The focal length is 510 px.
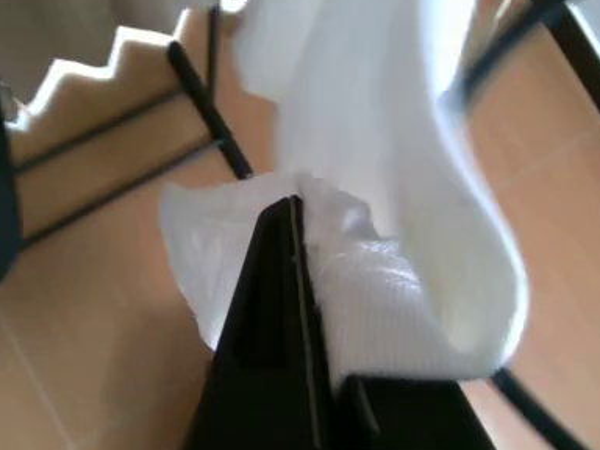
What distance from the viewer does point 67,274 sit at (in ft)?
3.872

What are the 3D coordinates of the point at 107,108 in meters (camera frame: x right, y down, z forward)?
(-0.484, -0.293, 1.266)

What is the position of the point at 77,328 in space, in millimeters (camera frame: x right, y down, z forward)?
(-517, 241, 1161)

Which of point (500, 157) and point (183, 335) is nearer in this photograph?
point (183, 335)

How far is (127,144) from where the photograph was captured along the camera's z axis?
4.131 ft

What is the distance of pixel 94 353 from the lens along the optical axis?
115.6 cm

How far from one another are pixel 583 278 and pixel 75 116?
1.385m

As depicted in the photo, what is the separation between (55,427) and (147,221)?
51.3 centimetres

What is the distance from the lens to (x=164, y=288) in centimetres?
121.1

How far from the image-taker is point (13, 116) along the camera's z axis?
46.56 inches

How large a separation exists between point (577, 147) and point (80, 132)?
1339mm

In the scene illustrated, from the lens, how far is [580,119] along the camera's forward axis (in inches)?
59.25

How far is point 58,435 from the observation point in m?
1.109

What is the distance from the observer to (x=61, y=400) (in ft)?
3.688

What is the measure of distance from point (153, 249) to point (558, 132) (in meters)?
1.152

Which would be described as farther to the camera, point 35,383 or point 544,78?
point 544,78

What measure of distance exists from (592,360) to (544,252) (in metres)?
0.302

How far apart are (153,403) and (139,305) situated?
0.753ft

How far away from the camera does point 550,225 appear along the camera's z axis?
1.423 meters

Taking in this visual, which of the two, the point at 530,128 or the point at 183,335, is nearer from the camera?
the point at 183,335

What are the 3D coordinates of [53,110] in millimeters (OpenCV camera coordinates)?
(-609, -285, 1241)
